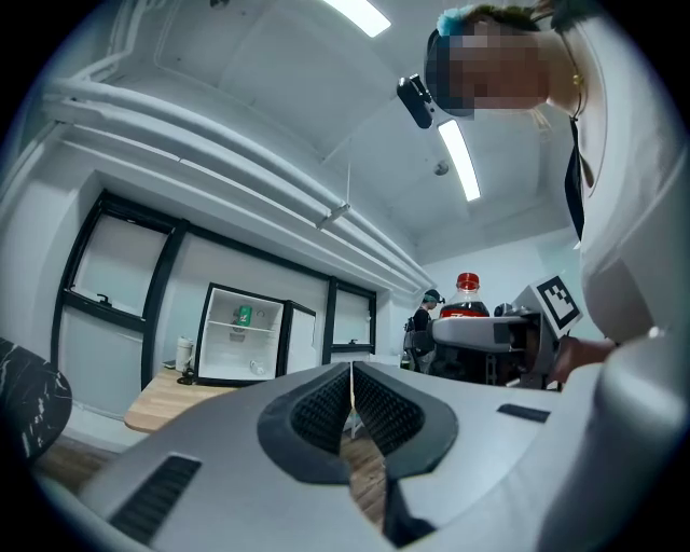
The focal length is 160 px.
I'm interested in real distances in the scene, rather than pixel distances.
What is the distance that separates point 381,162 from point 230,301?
2.382 metres

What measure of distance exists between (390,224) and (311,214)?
192.4 cm

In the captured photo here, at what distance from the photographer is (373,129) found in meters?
1.546

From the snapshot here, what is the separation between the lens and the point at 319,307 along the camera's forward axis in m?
1.894

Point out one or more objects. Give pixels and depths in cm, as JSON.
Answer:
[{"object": "fridge", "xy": [245, 348], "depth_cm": 83.9}]

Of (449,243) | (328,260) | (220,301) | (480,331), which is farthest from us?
(449,243)

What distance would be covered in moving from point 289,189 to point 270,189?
0.474ft

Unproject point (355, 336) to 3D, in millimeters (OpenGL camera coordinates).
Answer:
(118, -847, -2226)

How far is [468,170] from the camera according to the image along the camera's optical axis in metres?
1.418

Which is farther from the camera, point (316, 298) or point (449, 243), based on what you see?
point (449, 243)

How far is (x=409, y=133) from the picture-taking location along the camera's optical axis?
1.536 metres

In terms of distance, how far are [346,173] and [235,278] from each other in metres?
1.998

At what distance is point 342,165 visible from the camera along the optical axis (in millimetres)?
2025

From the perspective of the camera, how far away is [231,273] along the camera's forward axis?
1.298 m

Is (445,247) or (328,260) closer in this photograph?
(328,260)

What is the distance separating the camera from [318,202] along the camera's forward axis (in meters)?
1.158

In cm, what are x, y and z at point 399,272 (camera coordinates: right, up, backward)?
(79.0, 7.9, -237.5)

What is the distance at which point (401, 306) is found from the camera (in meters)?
2.694
